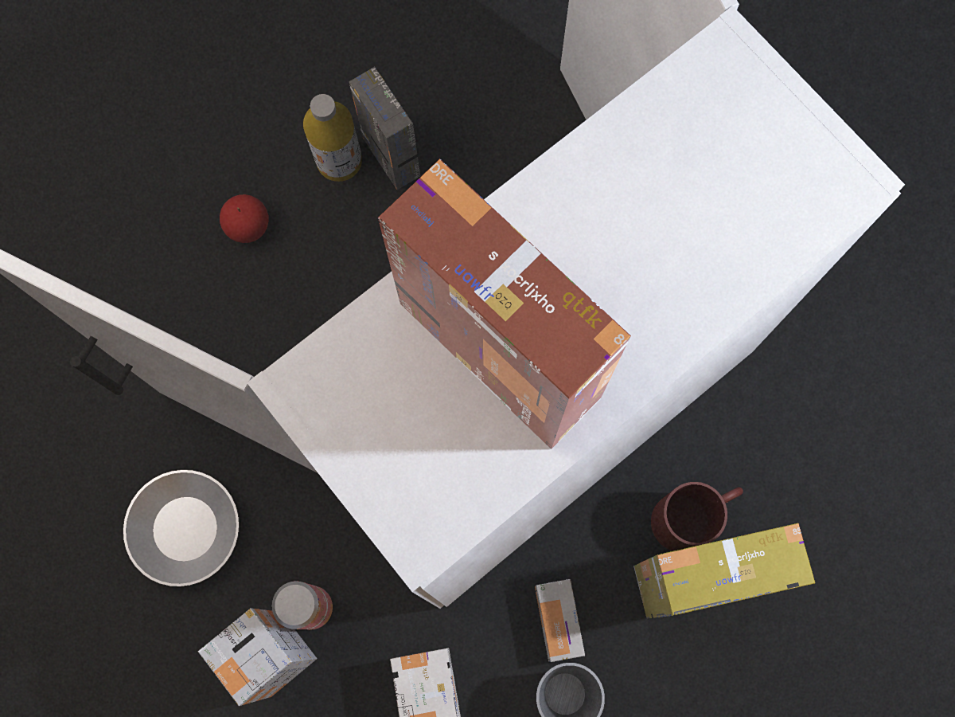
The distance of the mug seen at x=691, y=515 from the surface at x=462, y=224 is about 0.8m.
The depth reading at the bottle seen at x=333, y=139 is 1.5m.
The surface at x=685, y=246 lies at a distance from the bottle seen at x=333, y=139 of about 0.6m.
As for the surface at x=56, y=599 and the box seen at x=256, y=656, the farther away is the surface at x=56, y=599.
